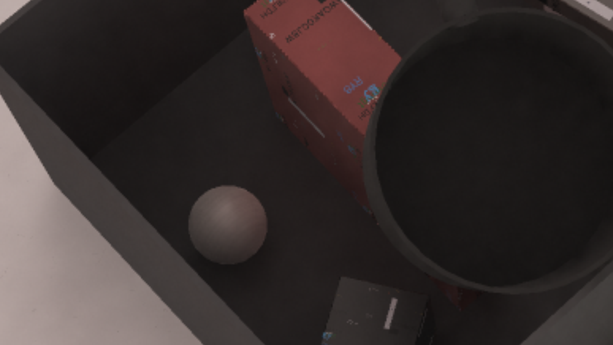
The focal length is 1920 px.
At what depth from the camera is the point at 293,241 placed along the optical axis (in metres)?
1.405

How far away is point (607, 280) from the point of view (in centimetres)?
114.0

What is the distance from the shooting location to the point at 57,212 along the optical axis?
1.442 m

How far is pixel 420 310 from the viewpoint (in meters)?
1.296

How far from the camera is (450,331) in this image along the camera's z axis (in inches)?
53.57

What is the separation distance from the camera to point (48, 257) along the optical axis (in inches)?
56.22

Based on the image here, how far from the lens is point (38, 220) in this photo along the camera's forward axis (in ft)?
4.730

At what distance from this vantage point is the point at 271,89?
4.586 feet

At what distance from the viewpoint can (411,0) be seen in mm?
1476
